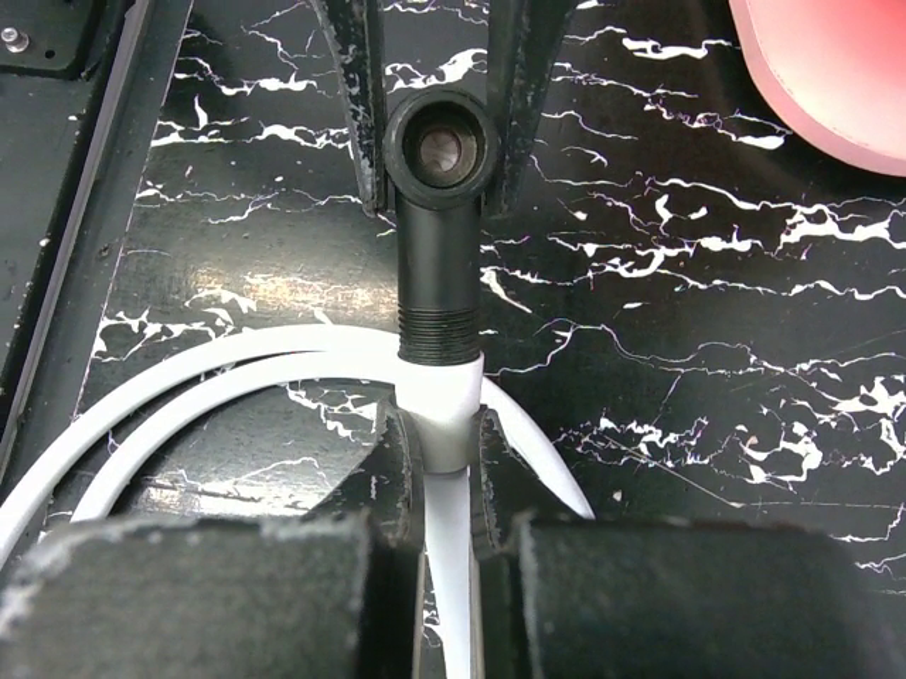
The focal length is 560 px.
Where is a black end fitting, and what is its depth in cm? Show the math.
Pixel: (442, 144)
Edges: (440, 88), (440, 364)
Apparent size = 364 − 88 = 276 px
Real size ≈ 5.9 cm
Distance = focal length × real size / apparent size = 560 × 5.9 / 276 = 12.0 cm
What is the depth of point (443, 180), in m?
0.114
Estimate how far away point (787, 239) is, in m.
0.313
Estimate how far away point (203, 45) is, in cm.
34.4
